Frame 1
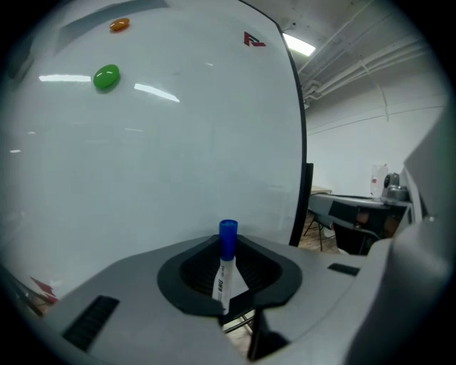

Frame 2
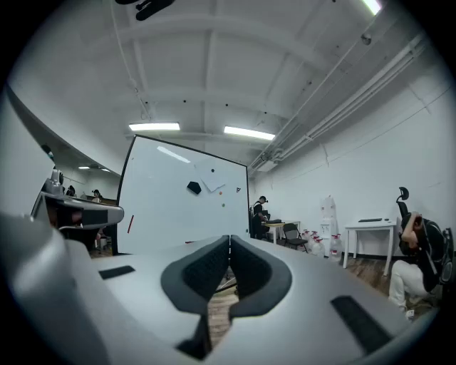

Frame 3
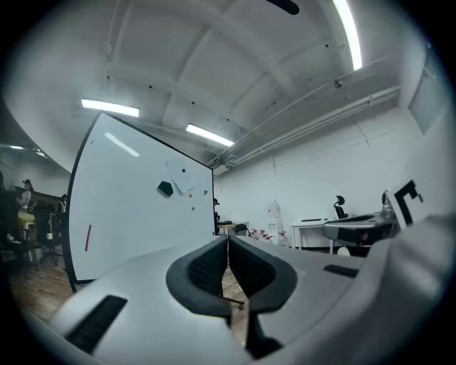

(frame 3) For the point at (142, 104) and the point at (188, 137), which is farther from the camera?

The point at (188, 137) is farther.

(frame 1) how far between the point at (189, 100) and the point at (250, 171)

About 12.3 cm, straight-line.

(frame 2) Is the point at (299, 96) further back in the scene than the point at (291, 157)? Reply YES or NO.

NO

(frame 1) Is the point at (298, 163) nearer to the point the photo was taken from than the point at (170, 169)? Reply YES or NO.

NO

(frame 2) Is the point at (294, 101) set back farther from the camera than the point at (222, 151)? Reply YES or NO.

NO

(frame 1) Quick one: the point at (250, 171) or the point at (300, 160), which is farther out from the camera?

The point at (300, 160), I'd say.

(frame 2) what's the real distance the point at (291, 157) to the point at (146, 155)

Best guess: 405.5 cm.

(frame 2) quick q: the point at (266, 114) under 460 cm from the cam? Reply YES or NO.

YES

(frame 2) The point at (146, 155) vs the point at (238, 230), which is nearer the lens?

That would be the point at (146, 155).

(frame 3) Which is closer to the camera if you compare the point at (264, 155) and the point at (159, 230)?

The point at (159, 230) is closer.

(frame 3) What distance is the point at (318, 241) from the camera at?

The depth is 192.0 cm.

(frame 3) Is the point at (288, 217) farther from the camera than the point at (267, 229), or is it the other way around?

It would be the point at (267, 229).

